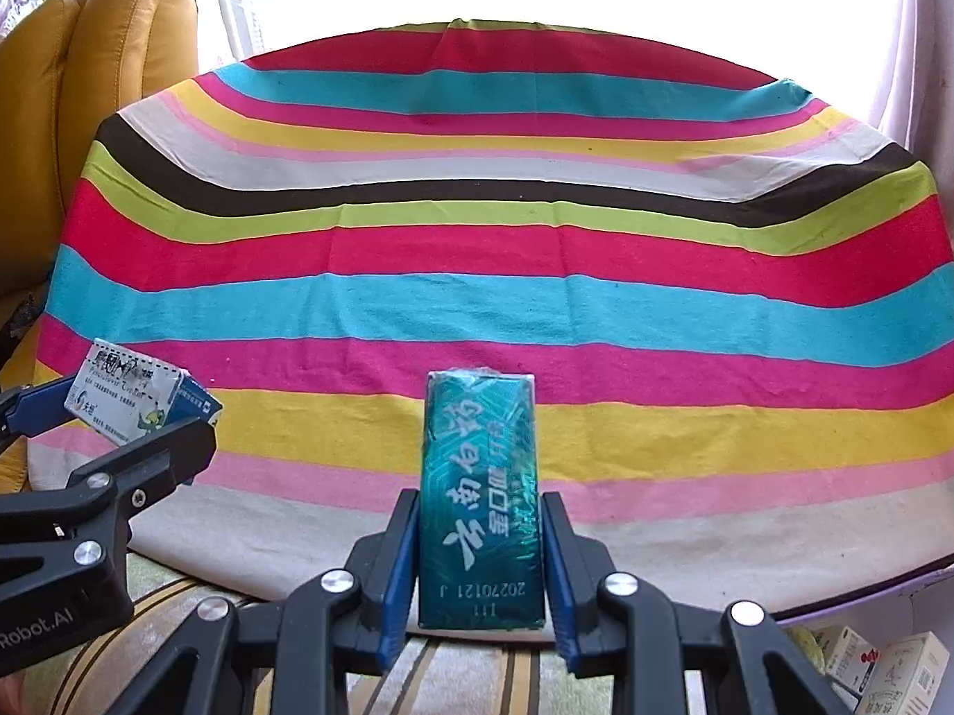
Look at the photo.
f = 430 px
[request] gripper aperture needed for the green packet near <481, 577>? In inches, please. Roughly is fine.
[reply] 1
